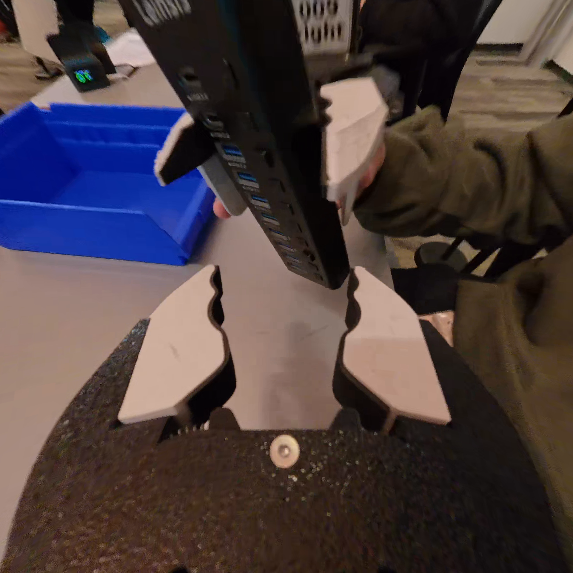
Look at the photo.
what is distance between the surface at x=317, y=202 and the surface at x=215, y=345
I need it in centimeters. Roughly is fine. Digits only. Answer: 7
Check which of the surface at x=534, y=314 and the surface at x=201, y=104 is farther from the camera. Answer: surface at x=534, y=314
How far into the scene is the surface at x=277, y=406, counting from the camera in centimeters? Roughly is fine. Digits only. Answer: 23
How much farther off is the surface at x=233, y=316 than the surface at x=380, y=90 in centimeters? Roughly is fine. Digits only. Answer: 17
Out of the surface at x=215, y=345 and the surface at x=317, y=202, which one is the farther away? Answer: surface at x=317, y=202
I want to know how far the surface at x=380, y=90 is from the surface at x=534, y=314. I need it in centimeters. Roughly is fine. Digits only. Answer: 27
